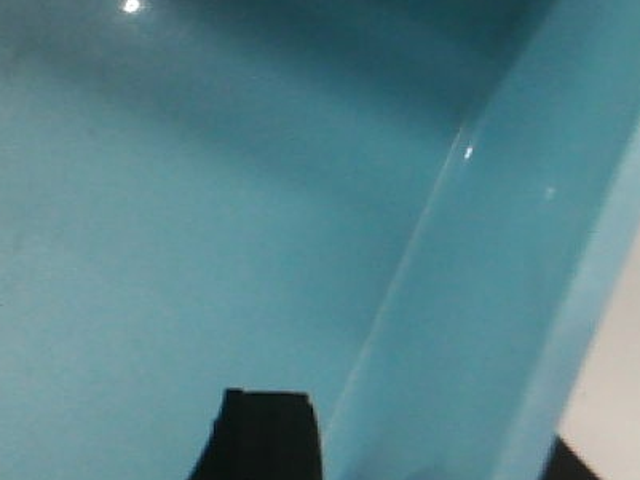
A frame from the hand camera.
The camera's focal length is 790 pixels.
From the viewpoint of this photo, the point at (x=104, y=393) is 6.7 in away.
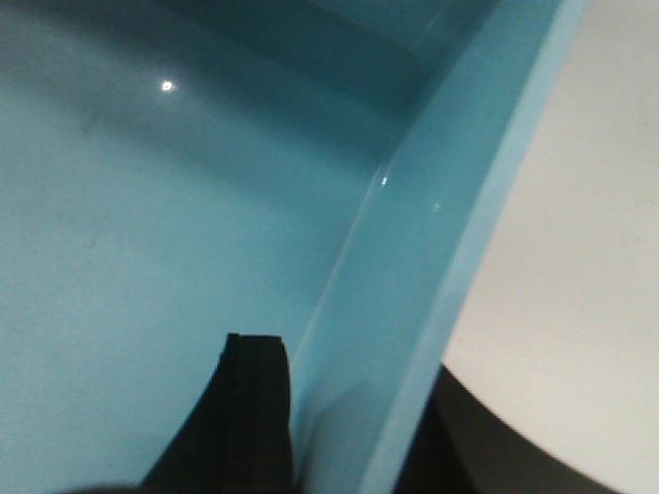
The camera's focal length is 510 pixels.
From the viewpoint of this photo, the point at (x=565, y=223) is 9.1 in away.
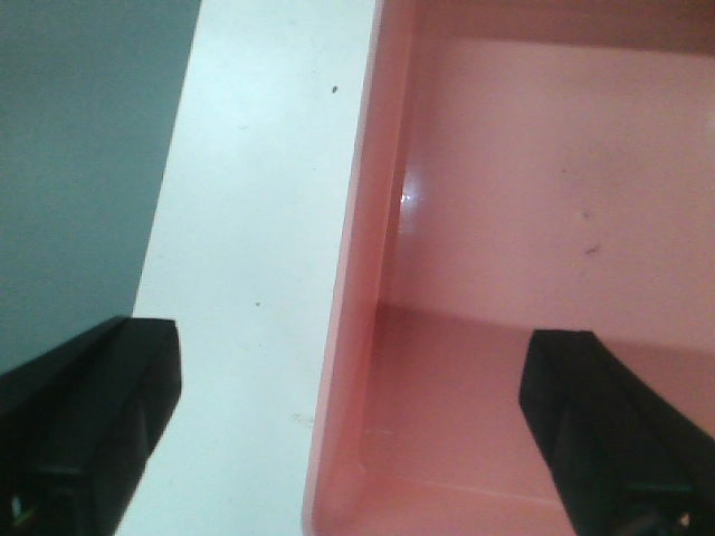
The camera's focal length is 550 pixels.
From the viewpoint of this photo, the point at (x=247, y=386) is 12.3 in away.
